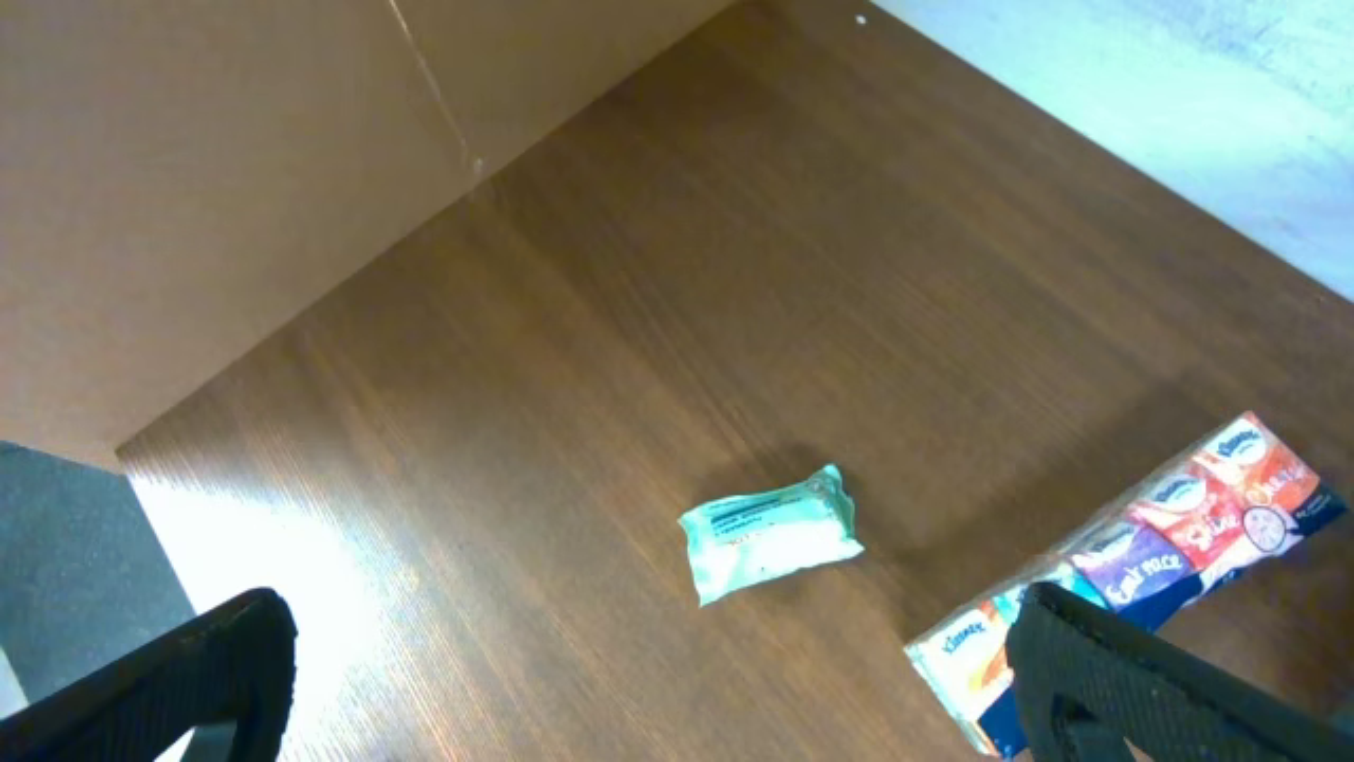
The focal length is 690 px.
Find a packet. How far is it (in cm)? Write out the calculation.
Pixel: (764, 536)
Opposite edges: (691, 558), (854, 506)
Span in pixels = √((854 − 691)² + (558 − 506)²) = 171 px
True span ≈ 11.5 cm
Distance = focal length × true span / span in pixels = 690 × 11.5 / 171 = 46.4 cm
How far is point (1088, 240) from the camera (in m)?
0.558
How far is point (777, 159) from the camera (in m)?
0.621
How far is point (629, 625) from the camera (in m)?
0.474
